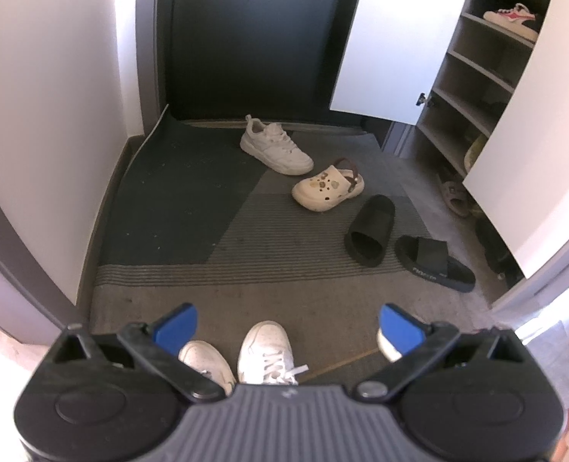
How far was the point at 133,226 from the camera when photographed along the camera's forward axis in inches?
27.23

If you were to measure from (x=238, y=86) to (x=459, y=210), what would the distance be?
0.991 m

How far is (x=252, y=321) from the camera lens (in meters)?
0.582

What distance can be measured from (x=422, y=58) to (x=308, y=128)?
564 mm

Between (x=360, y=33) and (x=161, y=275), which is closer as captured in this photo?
(x=161, y=275)

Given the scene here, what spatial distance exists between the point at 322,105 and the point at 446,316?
3.097ft

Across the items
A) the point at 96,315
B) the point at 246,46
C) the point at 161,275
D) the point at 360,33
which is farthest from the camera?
the point at 246,46

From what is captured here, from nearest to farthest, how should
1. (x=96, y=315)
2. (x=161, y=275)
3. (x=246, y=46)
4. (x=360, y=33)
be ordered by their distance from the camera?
(x=96, y=315)
(x=161, y=275)
(x=360, y=33)
(x=246, y=46)

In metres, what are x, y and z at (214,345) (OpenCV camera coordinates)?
(-0.144, 0.232, 0.535)

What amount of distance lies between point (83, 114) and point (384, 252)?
2.817ft

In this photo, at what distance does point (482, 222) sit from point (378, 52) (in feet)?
2.437

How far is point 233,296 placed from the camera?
0.615m

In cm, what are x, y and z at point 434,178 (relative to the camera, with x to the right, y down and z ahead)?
(64.8, -23.2, 109.6)

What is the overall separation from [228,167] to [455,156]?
2.661ft

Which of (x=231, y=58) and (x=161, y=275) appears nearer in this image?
(x=161, y=275)

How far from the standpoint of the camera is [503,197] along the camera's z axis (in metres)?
0.634

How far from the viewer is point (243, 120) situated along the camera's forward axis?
1121 mm

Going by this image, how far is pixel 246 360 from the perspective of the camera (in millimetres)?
476

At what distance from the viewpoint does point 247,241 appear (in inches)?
28.44

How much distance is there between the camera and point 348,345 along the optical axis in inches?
22.67

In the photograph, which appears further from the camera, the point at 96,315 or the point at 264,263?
the point at 264,263

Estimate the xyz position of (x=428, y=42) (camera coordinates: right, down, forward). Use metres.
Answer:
(0.500, -0.670, 0.740)

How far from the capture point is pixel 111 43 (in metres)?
0.563
